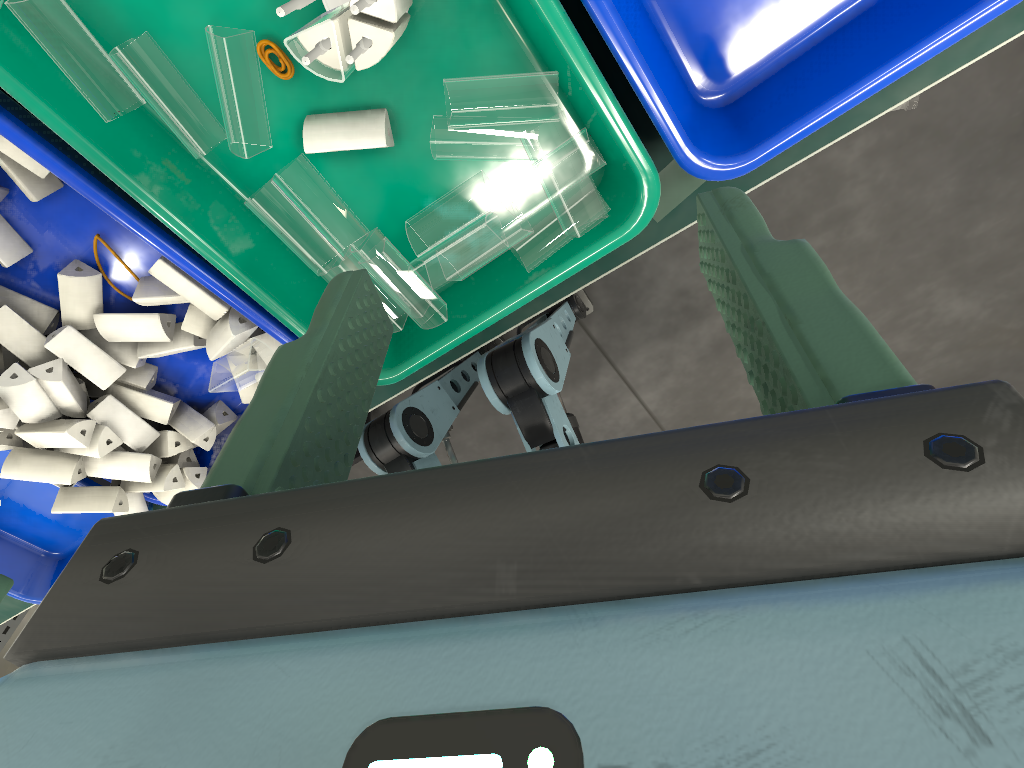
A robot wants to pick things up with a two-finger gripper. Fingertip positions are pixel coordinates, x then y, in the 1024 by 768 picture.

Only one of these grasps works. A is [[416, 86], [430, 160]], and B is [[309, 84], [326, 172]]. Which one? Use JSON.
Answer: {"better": "B", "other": "misses"}

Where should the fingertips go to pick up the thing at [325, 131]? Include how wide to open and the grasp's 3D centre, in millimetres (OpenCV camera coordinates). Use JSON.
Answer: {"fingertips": [[340, 89], [356, 163]], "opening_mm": 36, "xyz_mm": [-82, -129, 298]}

